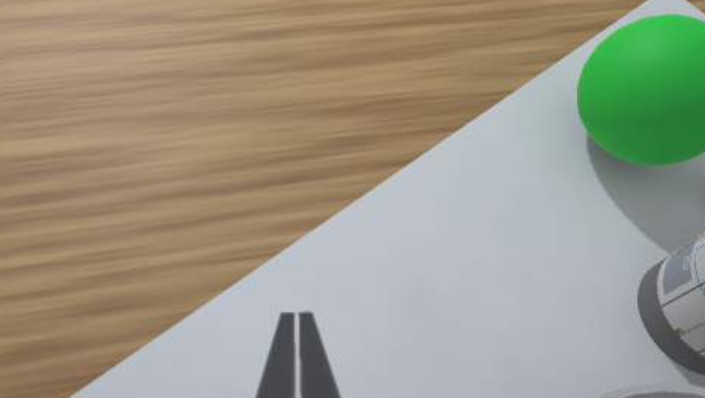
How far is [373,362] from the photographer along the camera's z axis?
252 mm

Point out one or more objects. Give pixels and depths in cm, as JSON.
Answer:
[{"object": "ball", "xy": [663, 89], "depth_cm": 26.7}]

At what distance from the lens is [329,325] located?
0.841 feet

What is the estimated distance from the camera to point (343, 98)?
1.026 ft

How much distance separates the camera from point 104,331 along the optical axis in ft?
0.789

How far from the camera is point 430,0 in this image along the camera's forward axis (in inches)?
13.92

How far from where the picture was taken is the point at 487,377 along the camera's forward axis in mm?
257

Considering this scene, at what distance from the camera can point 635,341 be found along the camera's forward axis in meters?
0.274
